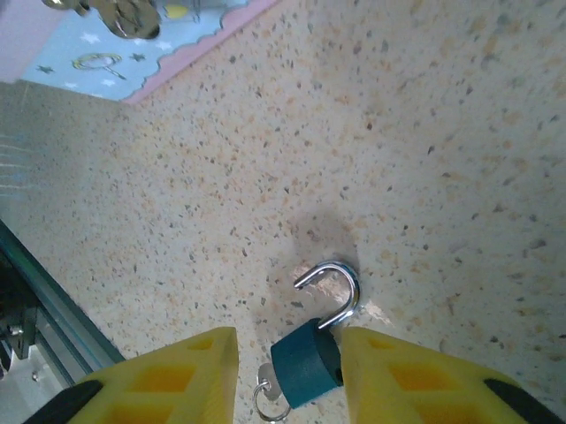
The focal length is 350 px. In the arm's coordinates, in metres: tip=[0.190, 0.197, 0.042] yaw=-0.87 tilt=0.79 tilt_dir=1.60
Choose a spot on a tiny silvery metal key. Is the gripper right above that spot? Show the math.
Tiny silvery metal key: pixel (270, 389)
Going straight down, the gripper lands at: (350, 314)
Offset right in the image: about -0.039 m
Offset up in the image: about -0.039 m
Image right, in the arm's axes = (cos(yaw), sin(yaw)) = (cos(-0.87), sin(-0.87)) = (0.645, -0.764)
Image up, in the arm's axes = (-sin(yaw), cos(yaw)) = (0.764, 0.645)
Move = offset right * image right + offset up * image up = -0.039 * (0.645, -0.764) + (-0.039) * (0.764, 0.645) = (-0.055, 0.005) m
Goal = tip + move = (0.190, 0.197) + (-0.055, 0.005) = (0.135, 0.202) m
Distance to move = sqrt((-0.055)^2 + 0.005^2) = 0.055 m
Lined up (within 0.02 m)? 0.055 >= 0.02, so no
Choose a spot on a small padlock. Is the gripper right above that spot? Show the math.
Small padlock: pixel (305, 362)
Going straight down, the gripper lands at: (350, 314)
Offset right in the image: about -0.012 m
Offset up in the image: about -0.016 m
Image right, in the arm's axes = (cos(yaw), sin(yaw)) = (cos(-0.87), sin(-0.87)) = (0.645, -0.764)
Image up, in the arm's axes = (-sin(yaw), cos(yaw)) = (0.764, 0.645)
Move = offset right * image right + offset up * image up = -0.012 * (0.645, -0.764) + (-0.016) * (0.764, 0.645) = (-0.020, -0.001) m
Goal = tip + move = (0.190, 0.197) + (-0.020, -0.001) = (0.170, 0.196) m
Distance to move = sqrt((-0.020)^2 + (-0.001)^2) = 0.02002 m
Lined up (within 0.02 m)? 0.02002 >= 0.02, so no
